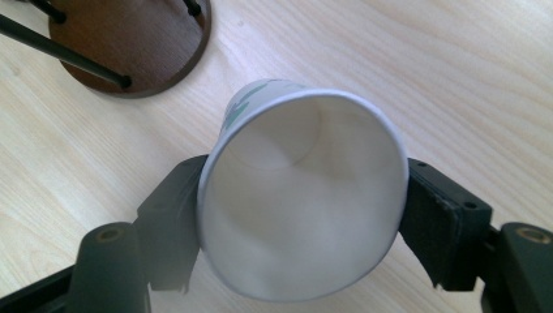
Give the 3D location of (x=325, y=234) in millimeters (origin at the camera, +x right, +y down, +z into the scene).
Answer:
(18, 29, 105)

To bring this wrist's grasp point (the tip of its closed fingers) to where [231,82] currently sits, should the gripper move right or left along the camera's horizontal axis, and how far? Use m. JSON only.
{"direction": "left", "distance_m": 0.038}

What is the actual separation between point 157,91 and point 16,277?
0.505 ft

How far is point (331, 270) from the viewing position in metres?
0.094

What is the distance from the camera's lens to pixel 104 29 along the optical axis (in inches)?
7.19

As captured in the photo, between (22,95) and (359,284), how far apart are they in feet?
0.847

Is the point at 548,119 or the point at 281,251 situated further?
the point at 548,119

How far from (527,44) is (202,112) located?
0.211 metres

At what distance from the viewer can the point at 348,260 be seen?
3.75 inches

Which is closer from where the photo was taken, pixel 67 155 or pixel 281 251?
pixel 281 251

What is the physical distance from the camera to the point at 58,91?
0.636 feet

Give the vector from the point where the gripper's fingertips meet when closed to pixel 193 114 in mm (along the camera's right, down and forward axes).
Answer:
(-63, -34, 75)

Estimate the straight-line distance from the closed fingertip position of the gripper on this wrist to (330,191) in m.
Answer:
0.018

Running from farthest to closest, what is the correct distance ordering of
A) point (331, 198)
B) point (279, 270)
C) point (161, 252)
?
point (331, 198) > point (279, 270) > point (161, 252)

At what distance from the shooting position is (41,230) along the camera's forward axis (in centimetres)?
18.8

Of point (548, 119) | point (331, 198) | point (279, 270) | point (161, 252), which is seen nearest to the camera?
point (161, 252)

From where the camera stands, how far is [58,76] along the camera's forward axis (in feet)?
0.638

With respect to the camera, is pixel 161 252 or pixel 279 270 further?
pixel 279 270

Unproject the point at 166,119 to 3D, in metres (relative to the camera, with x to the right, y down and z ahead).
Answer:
(-0.073, -0.024, 0.188)

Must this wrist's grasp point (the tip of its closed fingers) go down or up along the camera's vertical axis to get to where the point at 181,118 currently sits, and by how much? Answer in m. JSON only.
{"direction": "up", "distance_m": 0.032}

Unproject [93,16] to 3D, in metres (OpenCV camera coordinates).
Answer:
(-0.119, -0.091, 0.184)

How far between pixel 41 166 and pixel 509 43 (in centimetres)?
31.7

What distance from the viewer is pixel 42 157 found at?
0.191 metres

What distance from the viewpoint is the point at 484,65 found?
17.8 cm

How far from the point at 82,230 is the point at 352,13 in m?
0.228

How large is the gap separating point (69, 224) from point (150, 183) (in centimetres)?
6.2

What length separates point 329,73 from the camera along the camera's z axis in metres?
0.183
